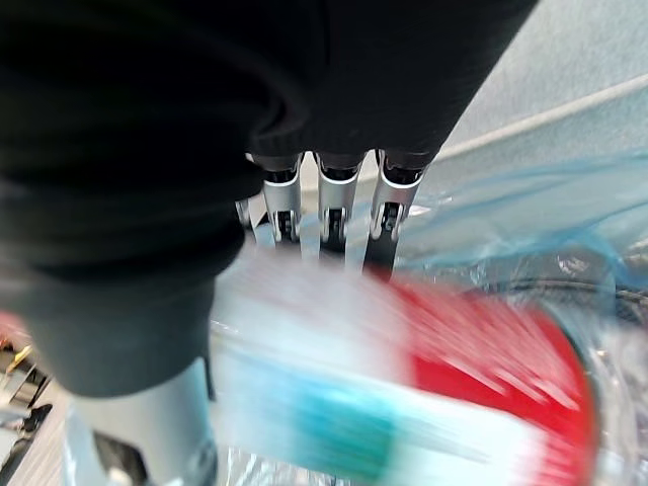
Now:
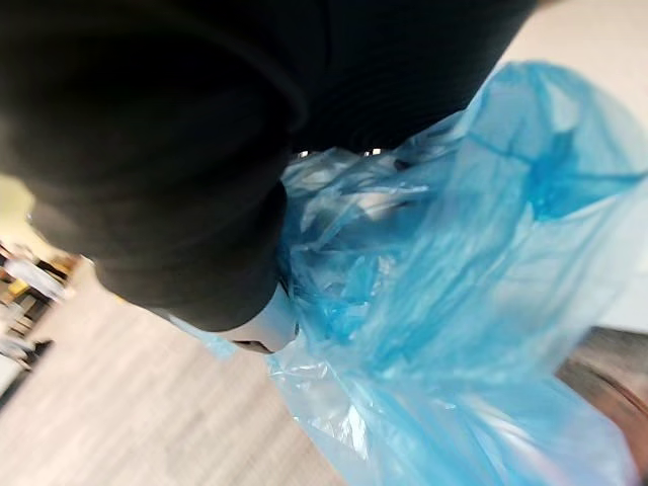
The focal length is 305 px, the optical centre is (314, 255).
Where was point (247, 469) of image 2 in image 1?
out of view
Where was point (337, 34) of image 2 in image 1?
on the gripper
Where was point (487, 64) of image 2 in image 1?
on the gripper
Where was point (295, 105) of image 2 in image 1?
on the gripper
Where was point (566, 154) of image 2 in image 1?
out of view
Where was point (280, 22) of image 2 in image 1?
on the gripper
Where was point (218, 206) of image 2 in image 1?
on the gripper
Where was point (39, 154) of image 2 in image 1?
on the gripper
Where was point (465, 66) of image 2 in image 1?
on the gripper
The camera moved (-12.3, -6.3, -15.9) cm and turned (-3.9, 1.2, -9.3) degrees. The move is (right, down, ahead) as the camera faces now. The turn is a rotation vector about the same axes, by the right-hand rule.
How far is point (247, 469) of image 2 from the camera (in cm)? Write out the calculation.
Same point in image 1: out of view, so can't triangulate
Estimated depth ≈ 76.8 cm
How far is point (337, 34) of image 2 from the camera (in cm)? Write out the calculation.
Same point in image 1: it moves with the camera, so can't triangulate
Estimated depth ≈ 7.7 cm
